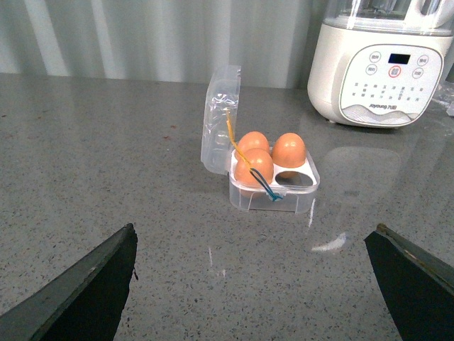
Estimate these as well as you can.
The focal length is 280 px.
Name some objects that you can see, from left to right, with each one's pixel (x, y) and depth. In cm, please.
1. brown egg: [251, 140], 33.2 cm
2. brown egg: [259, 158], 29.4 cm
3. brown egg: [289, 151], 32.0 cm
4. clear plastic egg carton: [298, 192], 29.6 cm
5. white blender: [377, 63], 44.1 cm

